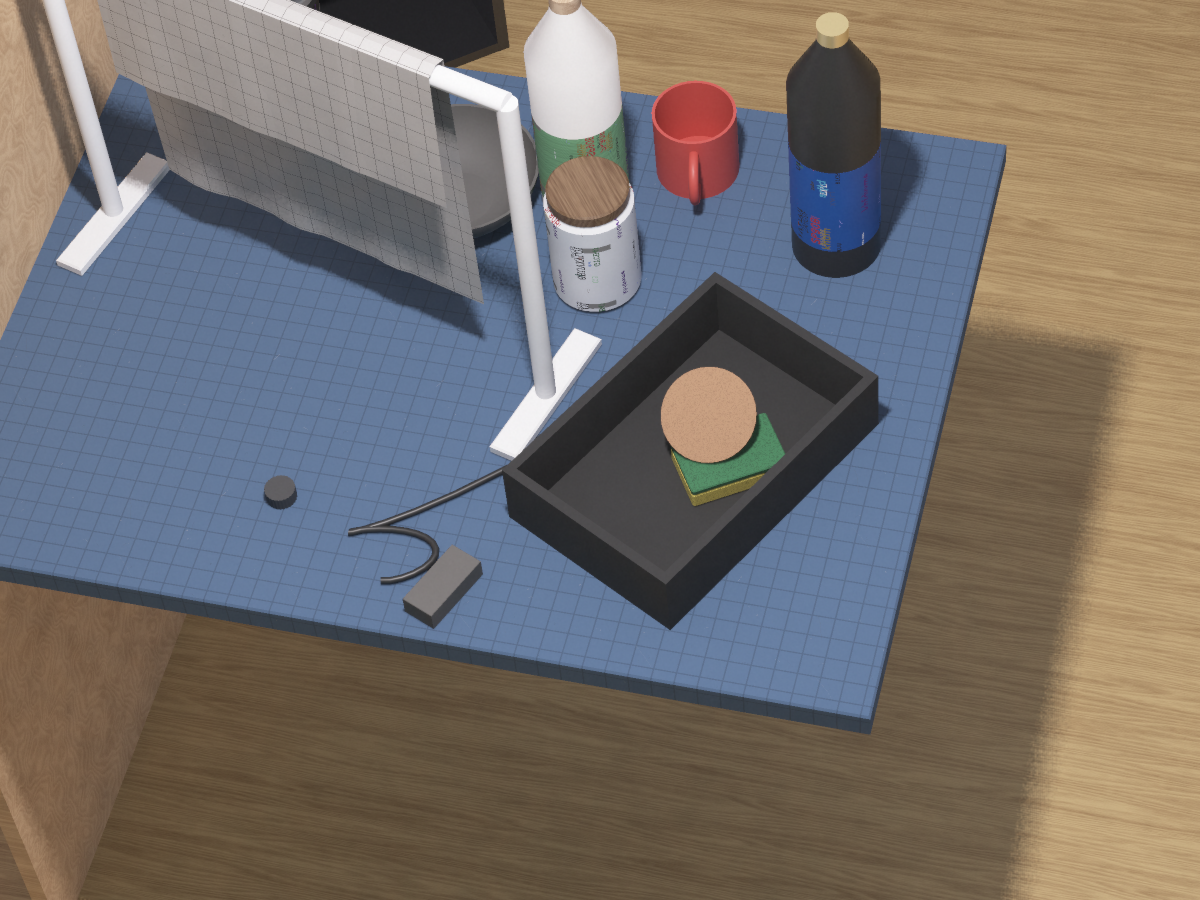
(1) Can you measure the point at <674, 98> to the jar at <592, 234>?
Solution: about 0.24 m
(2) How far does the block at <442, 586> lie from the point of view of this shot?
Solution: about 3.05 m
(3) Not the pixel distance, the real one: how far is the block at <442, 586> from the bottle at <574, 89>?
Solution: about 0.48 m
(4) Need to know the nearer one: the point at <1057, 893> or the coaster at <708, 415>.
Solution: the coaster at <708, 415>
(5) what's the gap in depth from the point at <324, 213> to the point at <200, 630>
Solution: about 0.79 m
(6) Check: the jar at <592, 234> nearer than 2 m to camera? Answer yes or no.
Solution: no
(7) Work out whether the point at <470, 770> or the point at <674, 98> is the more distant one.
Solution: the point at <470, 770>
